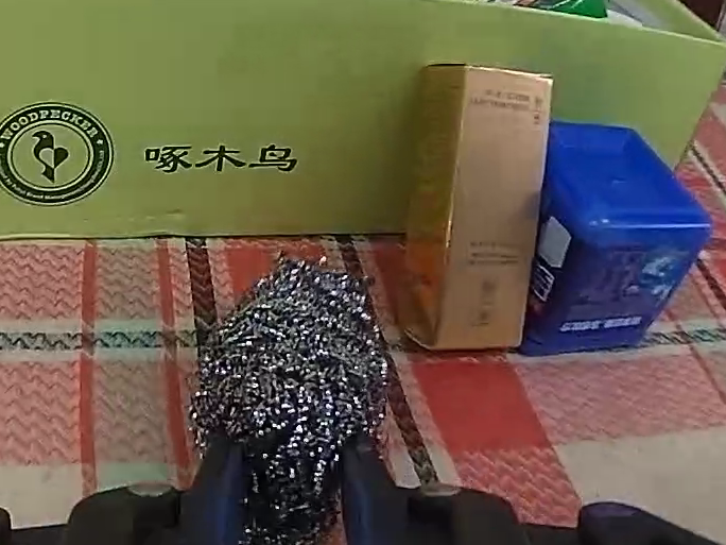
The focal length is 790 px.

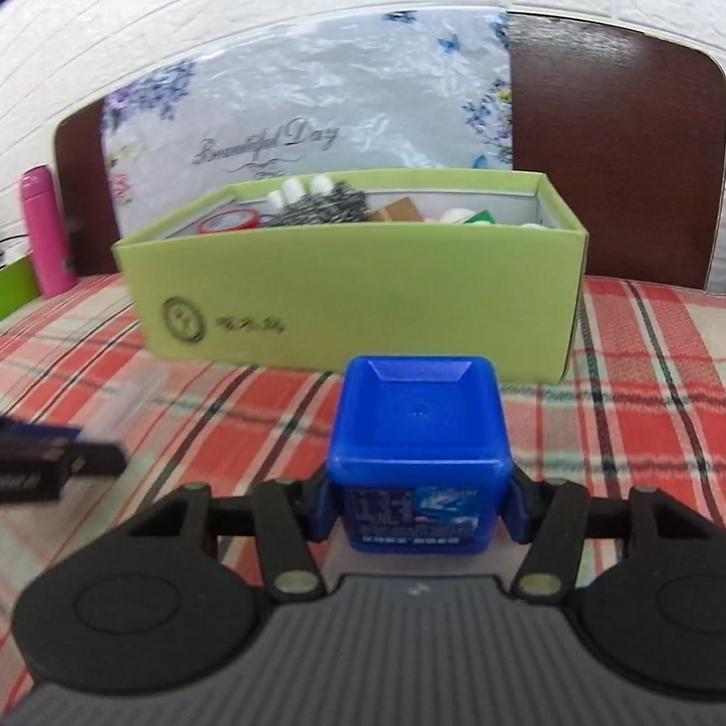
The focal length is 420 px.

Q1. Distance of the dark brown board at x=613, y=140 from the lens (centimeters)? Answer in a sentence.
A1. The distance between the camera and the dark brown board at x=613, y=140 comes out to 29.6cm.

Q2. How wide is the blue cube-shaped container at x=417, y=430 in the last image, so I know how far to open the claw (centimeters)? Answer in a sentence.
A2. The real width of the blue cube-shaped container at x=417, y=430 in the last image is roughly 4.7cm.

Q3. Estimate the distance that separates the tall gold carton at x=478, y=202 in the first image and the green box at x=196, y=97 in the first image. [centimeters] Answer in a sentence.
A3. The green box at x=196, y=97 in the first image lies at a distance from the tall gold carton at x=478, y=202 in the first image of about 8.4cm.

